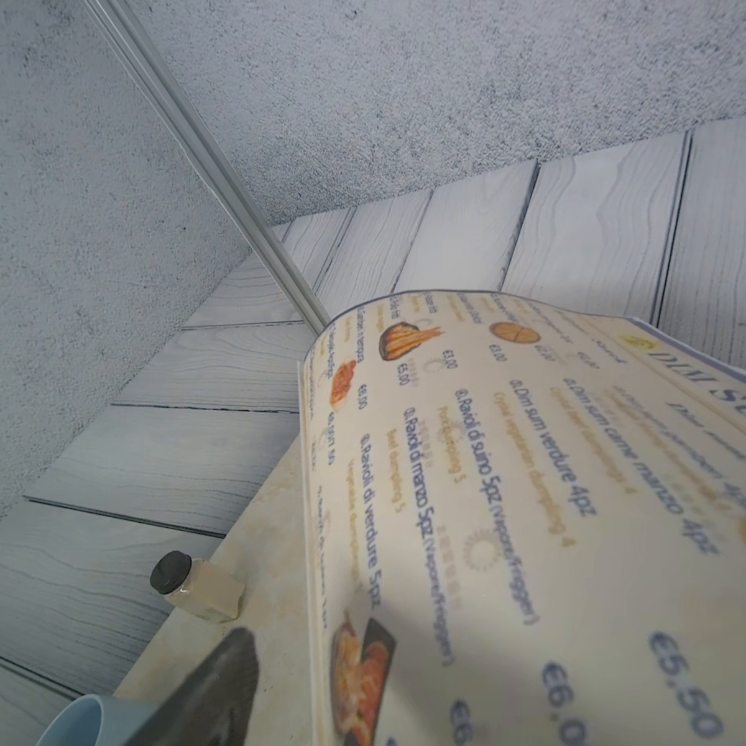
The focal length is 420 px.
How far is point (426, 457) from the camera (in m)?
0.125
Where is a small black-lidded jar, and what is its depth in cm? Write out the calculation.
Location: (197, 584)
Opposite edges: (156, 565), (240, 609)
Size in the image = sqrt((240 - 156)**2 + (609 - 565)**2) = 95 px
True size ~ 10.3 cm
Depth = focal length * true size / size in the image = 420 * 10.3 / 95 = 45.5 cm
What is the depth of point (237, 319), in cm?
64.0
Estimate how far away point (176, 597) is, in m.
0.448
